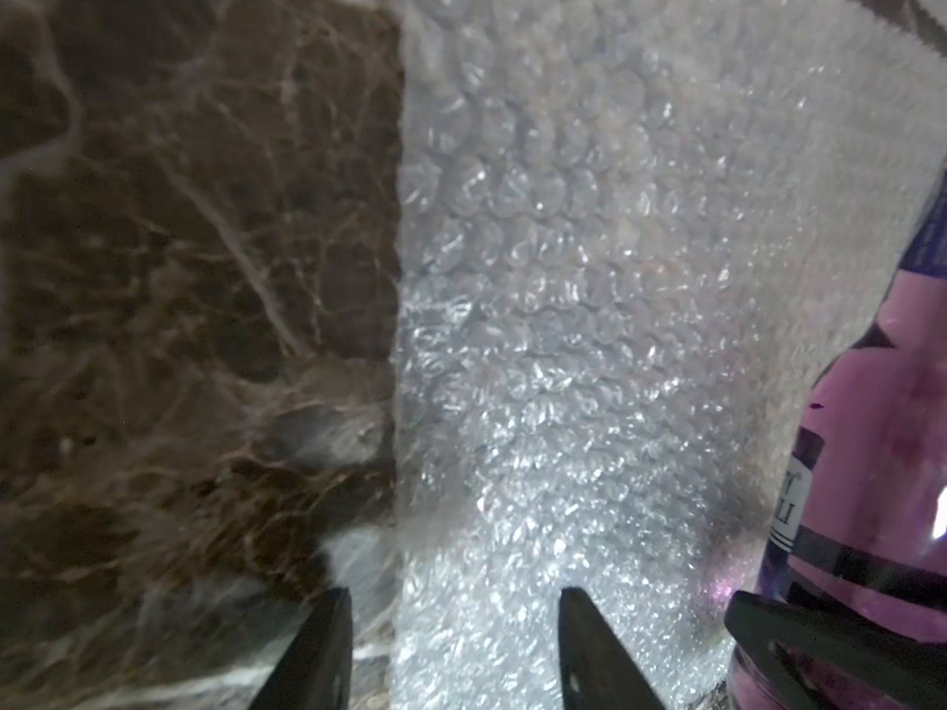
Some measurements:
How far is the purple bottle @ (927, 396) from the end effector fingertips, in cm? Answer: 14
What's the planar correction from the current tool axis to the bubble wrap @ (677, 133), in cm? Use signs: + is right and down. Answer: [6, -8]
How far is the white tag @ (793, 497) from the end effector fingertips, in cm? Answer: 13
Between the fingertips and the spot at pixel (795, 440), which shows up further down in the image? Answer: the fingertips
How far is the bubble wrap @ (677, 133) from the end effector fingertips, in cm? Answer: 12
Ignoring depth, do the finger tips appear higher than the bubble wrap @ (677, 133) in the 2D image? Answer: no
